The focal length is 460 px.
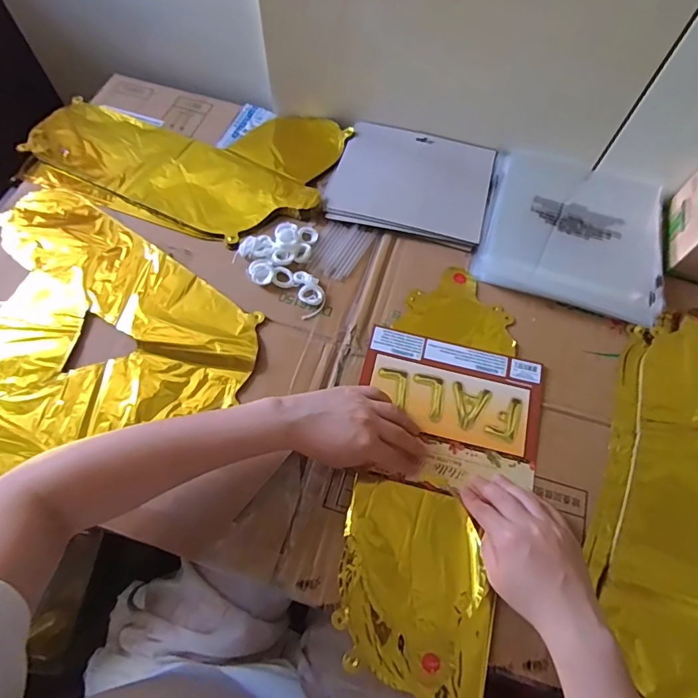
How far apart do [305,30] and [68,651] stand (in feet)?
3.320

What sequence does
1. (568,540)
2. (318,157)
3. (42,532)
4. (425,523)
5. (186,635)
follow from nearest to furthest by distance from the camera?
(42,532) → (568,540) → (425,523) → (186,635) → (318,157)

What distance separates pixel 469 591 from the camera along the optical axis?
40.8 cm

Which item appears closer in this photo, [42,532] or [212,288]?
[42,532]

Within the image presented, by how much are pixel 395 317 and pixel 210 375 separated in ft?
0.704

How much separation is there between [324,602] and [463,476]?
175 mm

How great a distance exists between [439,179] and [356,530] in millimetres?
479

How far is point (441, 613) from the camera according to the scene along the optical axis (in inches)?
15.94

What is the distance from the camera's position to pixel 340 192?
24.51 inches

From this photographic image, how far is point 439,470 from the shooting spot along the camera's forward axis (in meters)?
0.460

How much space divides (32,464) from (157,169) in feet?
1.381

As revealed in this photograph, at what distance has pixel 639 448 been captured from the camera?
0.471 m

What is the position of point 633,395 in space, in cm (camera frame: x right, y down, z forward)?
(30.8, 5.1, 49.5)

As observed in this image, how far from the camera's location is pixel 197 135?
2.126 ft

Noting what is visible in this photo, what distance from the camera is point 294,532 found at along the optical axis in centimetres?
43.5

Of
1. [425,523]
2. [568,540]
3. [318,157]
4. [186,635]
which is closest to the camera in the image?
[568,540]

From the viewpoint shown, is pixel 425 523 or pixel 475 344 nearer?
pixel 425 523

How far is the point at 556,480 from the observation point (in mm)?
457

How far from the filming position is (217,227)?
0.566 meters

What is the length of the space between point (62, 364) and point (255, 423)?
9.66 inches

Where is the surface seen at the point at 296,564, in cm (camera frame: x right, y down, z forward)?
(-4.8, 20.0, 42.4)

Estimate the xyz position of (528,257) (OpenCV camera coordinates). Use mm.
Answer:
(219, -112, 559)
